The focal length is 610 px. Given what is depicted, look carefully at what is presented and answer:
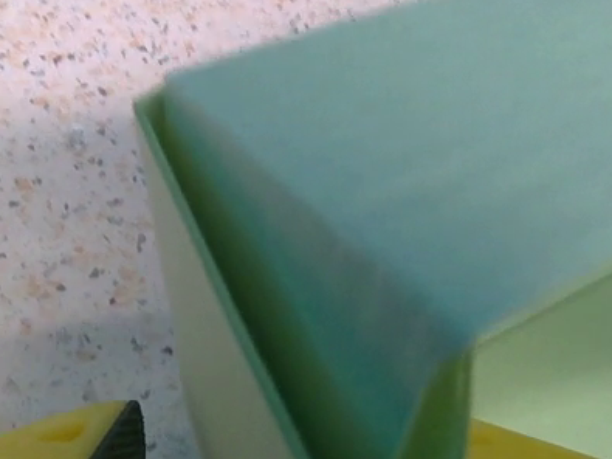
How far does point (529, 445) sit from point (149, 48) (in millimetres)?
155

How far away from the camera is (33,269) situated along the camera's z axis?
143 millimetres

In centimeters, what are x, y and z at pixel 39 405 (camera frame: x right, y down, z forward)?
(-5.8, 3.9, 12.8)

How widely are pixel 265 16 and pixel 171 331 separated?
0.372 ft

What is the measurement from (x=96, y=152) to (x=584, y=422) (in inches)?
5.54

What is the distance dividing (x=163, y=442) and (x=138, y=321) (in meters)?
0.03

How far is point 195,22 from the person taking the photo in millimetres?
193

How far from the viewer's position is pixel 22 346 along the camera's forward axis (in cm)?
13.3

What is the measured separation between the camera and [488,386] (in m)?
0.15

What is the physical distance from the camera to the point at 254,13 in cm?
20.0

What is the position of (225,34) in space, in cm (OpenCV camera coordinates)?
(-2.6, -6.3, 19.3)

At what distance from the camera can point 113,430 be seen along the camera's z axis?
0.254 feet

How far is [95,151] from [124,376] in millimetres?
64

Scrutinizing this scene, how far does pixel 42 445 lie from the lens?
0.07 meters

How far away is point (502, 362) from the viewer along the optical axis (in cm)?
15.2

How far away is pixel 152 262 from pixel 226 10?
96 millimetres

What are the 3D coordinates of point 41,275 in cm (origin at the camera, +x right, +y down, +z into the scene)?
(-6.5, 1.1, 14.2)

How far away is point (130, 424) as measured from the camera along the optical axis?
0.281ft
